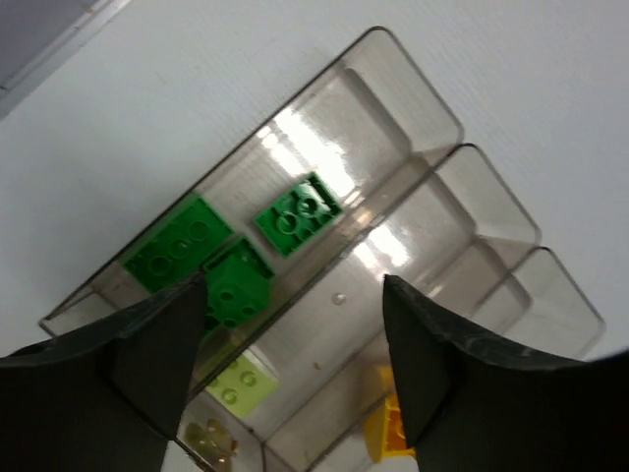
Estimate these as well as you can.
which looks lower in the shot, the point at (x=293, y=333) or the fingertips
the point at (x=293, y=333)

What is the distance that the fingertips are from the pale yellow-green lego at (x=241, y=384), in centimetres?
approximately 12.6 centimetres

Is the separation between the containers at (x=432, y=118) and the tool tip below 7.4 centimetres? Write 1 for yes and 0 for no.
0

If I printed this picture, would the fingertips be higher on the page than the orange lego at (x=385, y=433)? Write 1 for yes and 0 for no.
1

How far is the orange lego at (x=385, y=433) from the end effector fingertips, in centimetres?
approximately 15.0 centimetres

